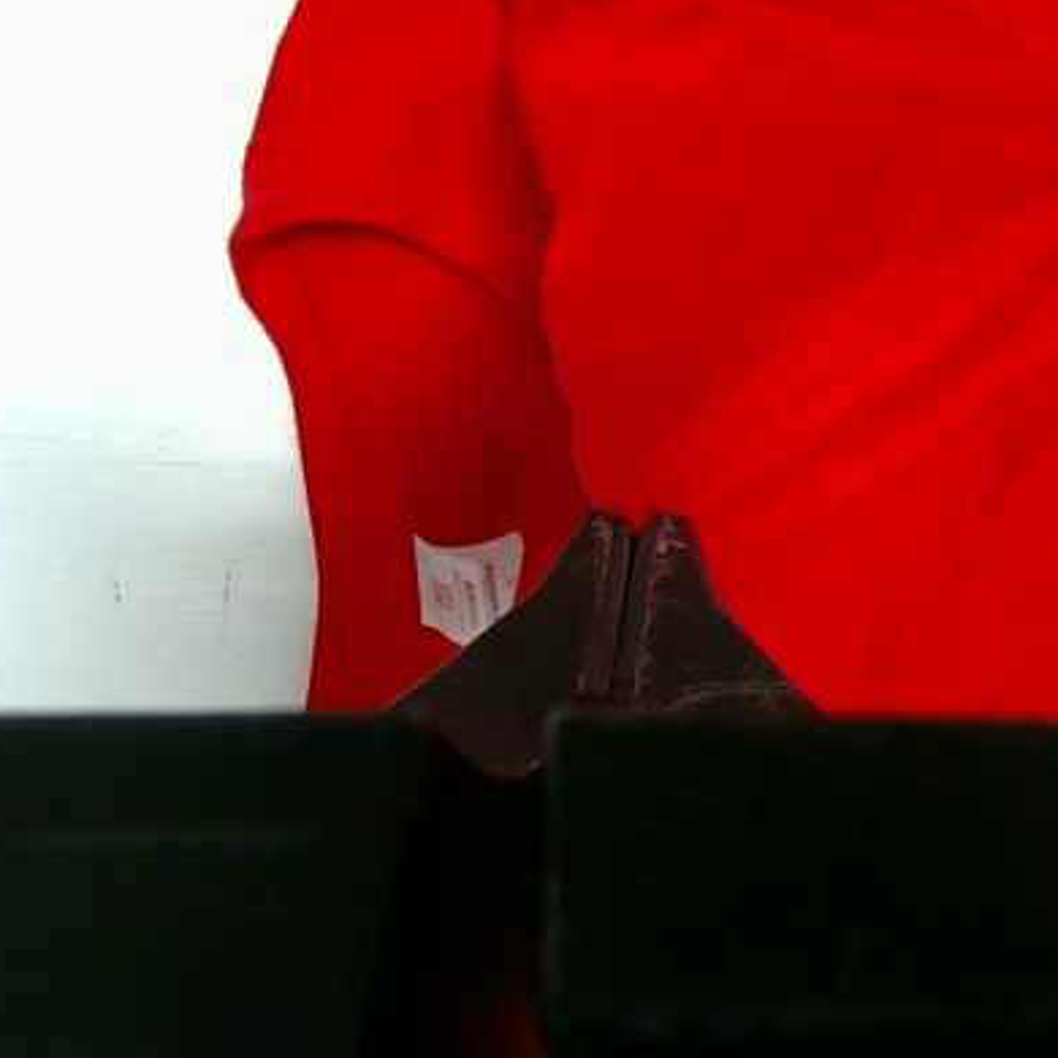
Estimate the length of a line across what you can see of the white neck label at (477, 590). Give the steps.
Actual span ~ 2.4 cm
Edge pixels: (419, 593), (516, 588)
Apparent span = sqrt((516 - 419)**2 + (593 - 588)**2) = 97 px
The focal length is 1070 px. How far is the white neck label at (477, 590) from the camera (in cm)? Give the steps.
Depth = focal length * actual span / apparent span = 1070 * 2.4 / 97 = 26.5 cm
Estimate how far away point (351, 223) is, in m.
0.254
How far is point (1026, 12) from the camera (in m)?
0.288
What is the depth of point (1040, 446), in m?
0.287
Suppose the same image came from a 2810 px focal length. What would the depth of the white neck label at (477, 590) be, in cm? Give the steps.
Depth = focal length * actual span / apparent span = 2810 * 2.4 / 97 = 69.5 cm
